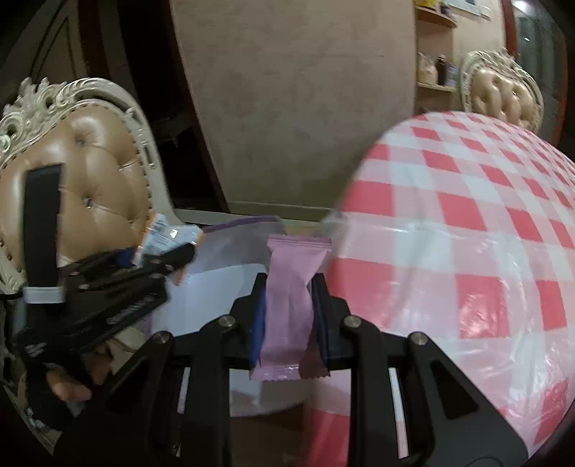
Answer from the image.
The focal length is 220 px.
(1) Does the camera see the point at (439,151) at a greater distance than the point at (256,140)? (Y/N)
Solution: N
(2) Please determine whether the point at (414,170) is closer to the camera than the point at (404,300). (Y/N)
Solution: N
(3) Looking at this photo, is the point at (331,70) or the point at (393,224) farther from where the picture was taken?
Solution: The point at (331,70)
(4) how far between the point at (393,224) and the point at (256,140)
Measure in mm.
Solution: Around 882 mm
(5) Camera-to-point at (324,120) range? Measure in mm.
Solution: Around 811 mm
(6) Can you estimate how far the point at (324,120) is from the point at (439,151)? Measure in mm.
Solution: Around 632 mm
